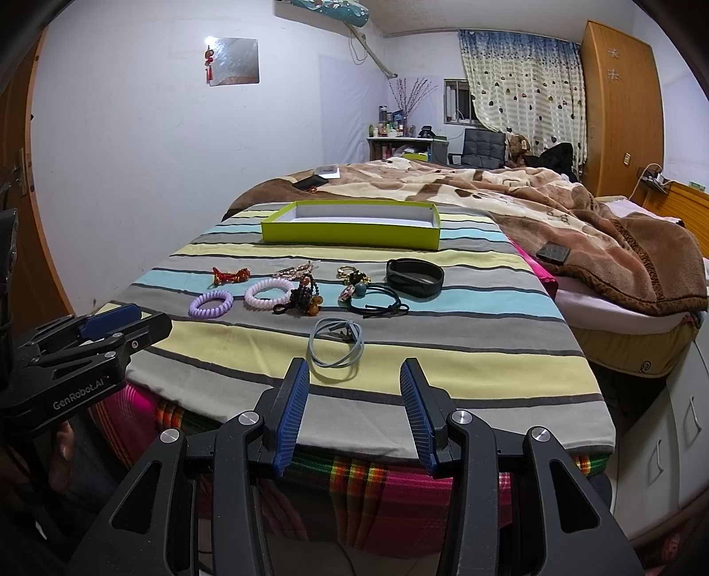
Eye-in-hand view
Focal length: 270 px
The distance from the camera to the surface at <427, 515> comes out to 11.8 cm.
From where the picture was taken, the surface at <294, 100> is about 167.9 cm away.
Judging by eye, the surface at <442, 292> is 28.0 cm from the camera.
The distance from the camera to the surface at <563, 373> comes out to 16.8 cm.
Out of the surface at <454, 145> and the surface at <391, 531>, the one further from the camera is the surface at <454, 145>.
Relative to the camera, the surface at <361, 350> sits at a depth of 20.5 cm.
